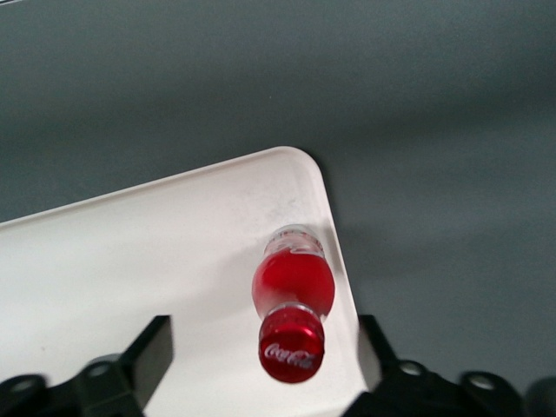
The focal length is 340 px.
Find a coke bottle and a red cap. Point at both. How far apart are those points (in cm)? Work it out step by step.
Coke bottle: pixel (292, 288), depth: about 18.3 cm
Red cap: pixel (292, 334), depth: about 13.7 cm
Difference across the image: about 0.8 cm
Depth difference = 18.3 - 13.7 = 4.6 cm
Straight-line distance = sqrt(difference across the image^2 + depth difference^2) = sqrt(0.8^2 + 4.6^2) = 4.7 cm
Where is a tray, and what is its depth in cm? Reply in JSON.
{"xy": [172, 245], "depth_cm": 31.5}
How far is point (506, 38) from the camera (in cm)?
29.8
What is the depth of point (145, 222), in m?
0.313
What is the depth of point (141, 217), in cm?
31.3
